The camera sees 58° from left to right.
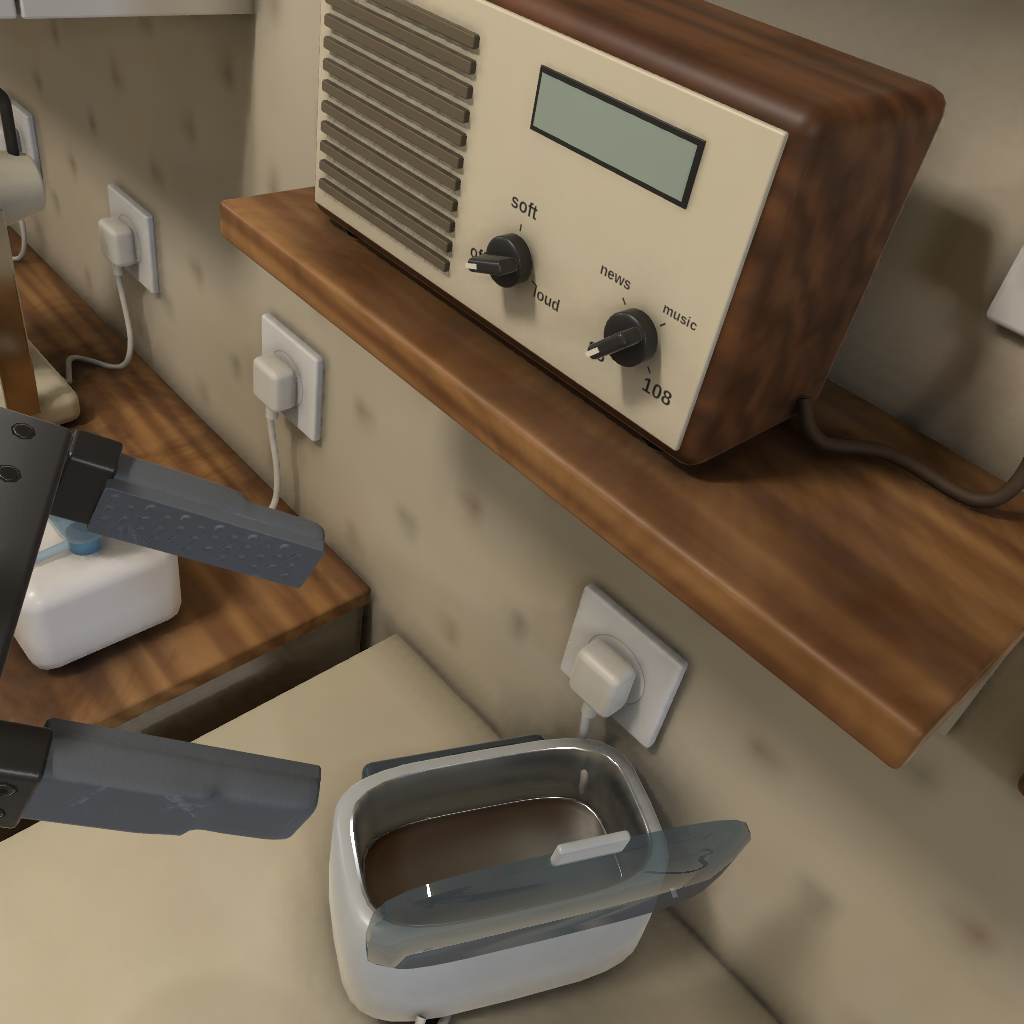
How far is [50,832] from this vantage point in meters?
0.636

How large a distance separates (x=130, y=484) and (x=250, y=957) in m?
0.483

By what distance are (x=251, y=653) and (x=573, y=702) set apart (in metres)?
0.278

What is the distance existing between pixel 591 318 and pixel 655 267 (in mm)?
37

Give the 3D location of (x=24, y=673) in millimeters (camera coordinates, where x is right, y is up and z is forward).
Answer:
(-371, -123, 706)

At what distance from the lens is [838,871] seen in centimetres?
53.6

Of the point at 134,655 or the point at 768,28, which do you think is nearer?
the point at 768,28

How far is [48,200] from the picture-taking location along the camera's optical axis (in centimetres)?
109.7

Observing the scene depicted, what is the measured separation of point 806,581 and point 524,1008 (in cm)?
42.2

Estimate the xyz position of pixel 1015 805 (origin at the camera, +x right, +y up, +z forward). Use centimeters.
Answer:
(23.7, -13.8, 43.7)

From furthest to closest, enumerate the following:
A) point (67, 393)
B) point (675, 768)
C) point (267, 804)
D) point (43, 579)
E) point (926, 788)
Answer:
point (67, 393), point (43, 579), point (675, 768), point (926, 788), point (267, 804)

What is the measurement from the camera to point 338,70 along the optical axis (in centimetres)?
40.1

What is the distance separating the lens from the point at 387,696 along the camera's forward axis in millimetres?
771

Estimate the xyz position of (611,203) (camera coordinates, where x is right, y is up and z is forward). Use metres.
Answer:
(0.034, 0.107, 0.322)

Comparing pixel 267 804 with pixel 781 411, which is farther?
pixel 781 411

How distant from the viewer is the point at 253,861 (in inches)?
25.36

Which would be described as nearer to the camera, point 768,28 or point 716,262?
point 716,262

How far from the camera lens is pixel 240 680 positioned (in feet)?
2.608

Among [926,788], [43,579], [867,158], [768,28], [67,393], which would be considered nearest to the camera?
[867,158]

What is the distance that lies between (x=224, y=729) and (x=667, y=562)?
50.9 centimetres

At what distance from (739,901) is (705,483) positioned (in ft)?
1.252

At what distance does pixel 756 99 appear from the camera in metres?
0.273

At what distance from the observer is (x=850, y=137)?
27.8cm
